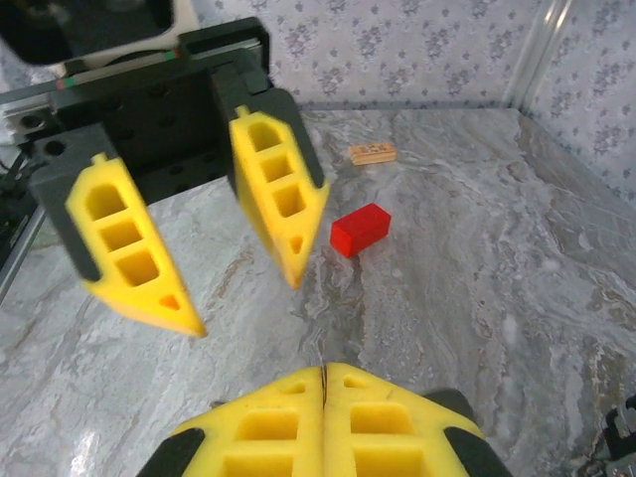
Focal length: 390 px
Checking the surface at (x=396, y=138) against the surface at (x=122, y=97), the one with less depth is the surface at (x=122, y=97).
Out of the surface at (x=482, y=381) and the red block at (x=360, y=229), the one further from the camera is the red block at (x=360, y=229).
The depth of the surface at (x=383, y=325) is 34.6cm.
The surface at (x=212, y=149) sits 17.4cm from the camera.
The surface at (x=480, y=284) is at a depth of 38.9cm.
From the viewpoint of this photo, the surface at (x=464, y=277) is 39.4cm away.
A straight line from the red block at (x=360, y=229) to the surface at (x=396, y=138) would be 25.5cm long.
